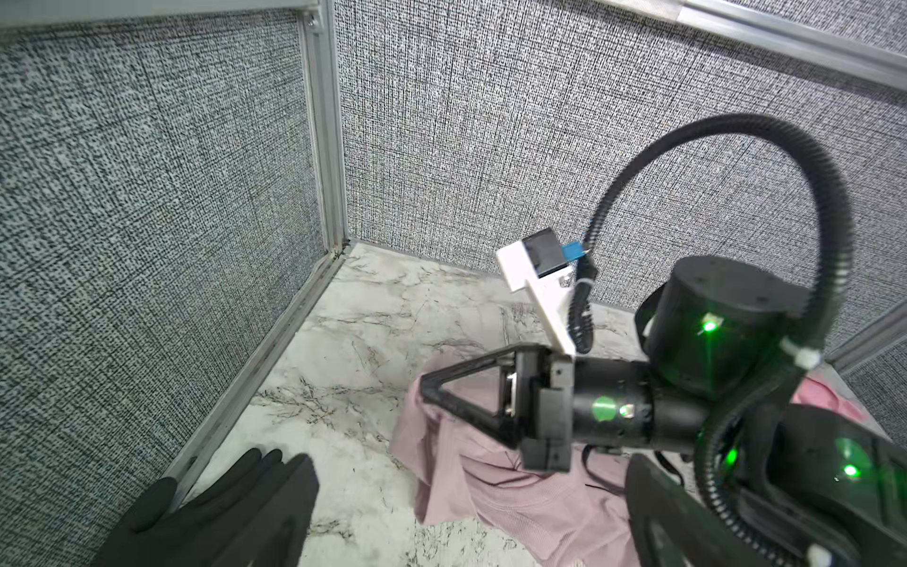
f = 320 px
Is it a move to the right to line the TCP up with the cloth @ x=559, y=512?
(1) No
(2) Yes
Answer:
(2) Yes
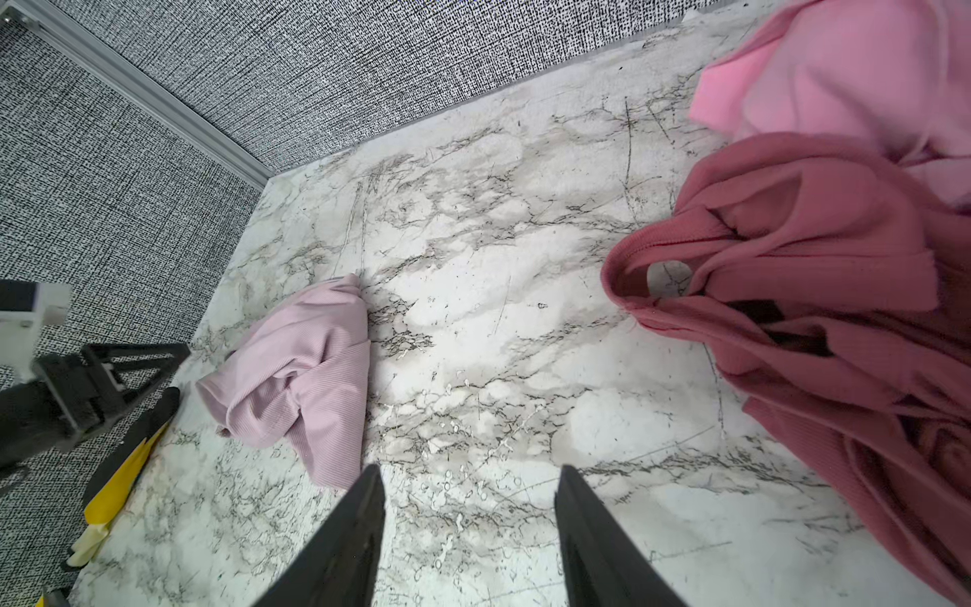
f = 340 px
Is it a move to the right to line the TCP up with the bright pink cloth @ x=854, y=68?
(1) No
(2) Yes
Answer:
(2) Yes
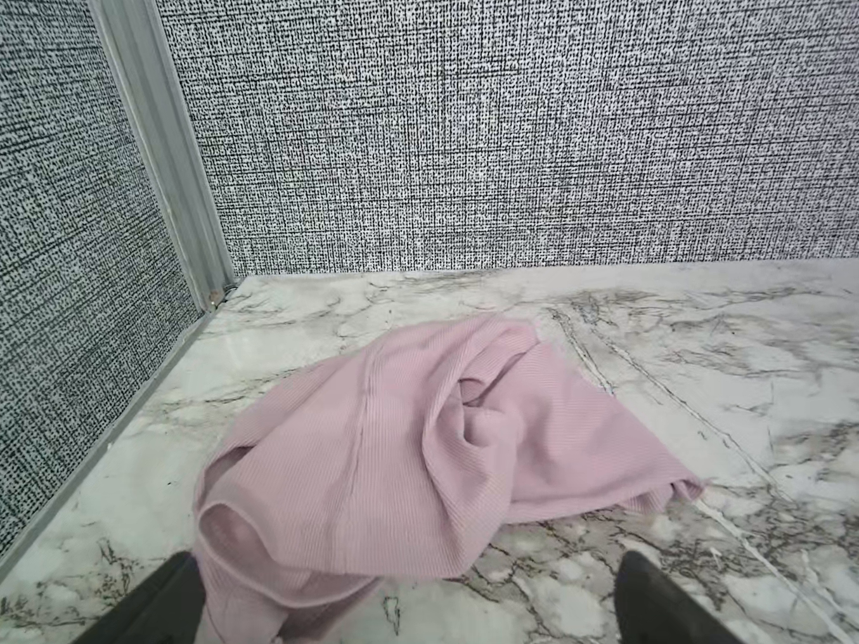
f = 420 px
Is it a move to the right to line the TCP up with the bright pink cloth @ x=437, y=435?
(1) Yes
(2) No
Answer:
(1) Yes
